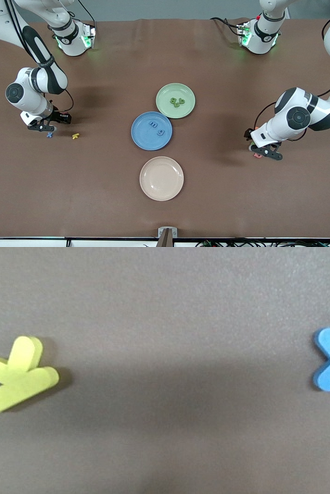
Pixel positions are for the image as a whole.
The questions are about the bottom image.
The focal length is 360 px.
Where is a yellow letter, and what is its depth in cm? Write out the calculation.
Pixel: (16, 376)
Endpoints: (1, 359), (22, 402)
Apparent span = sqrt((22 - 1)^2 + (402 - 359)^2) = 48 px
True span: about 1.9 cm
Depth = focal length * true span / apparent span = 360 * 1.9 / 48 = 14.2 cm
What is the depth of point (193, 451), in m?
0.15
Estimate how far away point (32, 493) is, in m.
0.16
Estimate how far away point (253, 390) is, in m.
0.15
